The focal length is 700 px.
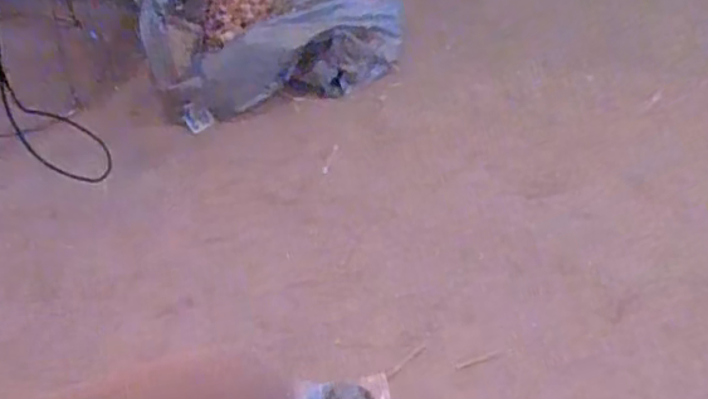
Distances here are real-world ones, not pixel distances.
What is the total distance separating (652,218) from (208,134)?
2.607 ft

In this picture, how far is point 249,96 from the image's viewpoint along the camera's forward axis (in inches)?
51.14

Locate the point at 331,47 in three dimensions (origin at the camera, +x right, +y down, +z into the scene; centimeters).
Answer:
(-4.3, -28.7, 131.9)

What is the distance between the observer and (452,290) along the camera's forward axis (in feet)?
3.696

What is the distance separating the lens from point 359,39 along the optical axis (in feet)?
4.377

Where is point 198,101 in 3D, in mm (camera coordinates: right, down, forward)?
(-287, -181, 1267)

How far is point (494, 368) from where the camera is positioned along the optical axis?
1.050m

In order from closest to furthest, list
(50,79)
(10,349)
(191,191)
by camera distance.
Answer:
1. (10,349)
2. (191,191)
3. (50,79)

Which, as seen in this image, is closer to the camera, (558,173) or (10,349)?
(10,349)

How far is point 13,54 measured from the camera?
130.3 centimetres

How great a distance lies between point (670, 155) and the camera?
1.405 m

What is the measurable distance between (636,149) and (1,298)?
3.811ft

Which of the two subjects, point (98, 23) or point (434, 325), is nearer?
point (434, 325)

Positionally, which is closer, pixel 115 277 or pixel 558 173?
pixel 115 277

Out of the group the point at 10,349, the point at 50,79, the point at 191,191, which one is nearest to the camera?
the point at 10,349

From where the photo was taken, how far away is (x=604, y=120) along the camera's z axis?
4.754 feet

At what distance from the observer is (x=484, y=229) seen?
1.214 m

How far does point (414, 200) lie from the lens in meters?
1.235

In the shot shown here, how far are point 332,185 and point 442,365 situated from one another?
0.365 meters

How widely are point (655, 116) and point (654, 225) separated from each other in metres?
0.302

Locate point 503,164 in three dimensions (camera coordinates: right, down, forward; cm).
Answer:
(26.6, -6.4, 129.8)

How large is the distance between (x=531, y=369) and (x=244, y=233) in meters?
0.483

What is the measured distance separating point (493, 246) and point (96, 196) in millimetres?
668
